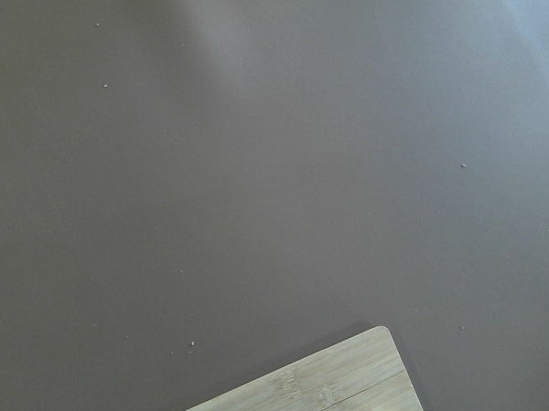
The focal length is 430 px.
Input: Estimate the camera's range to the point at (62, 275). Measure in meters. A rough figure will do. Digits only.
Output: 0.30
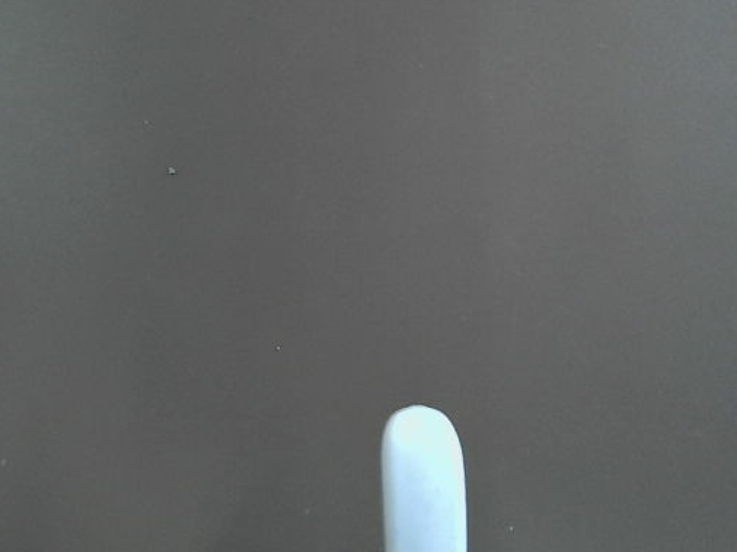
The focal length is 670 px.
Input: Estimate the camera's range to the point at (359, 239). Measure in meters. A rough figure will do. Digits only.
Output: 0.27
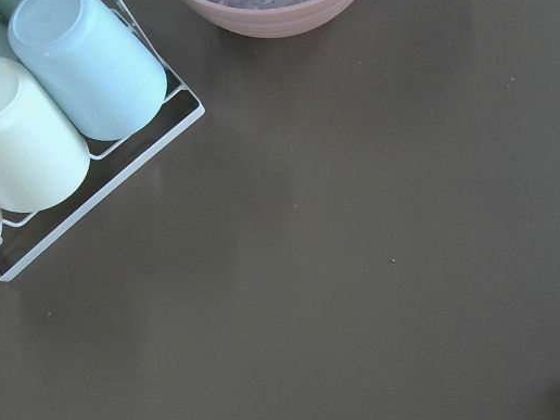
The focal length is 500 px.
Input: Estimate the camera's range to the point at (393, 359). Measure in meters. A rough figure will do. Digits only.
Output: 0.39
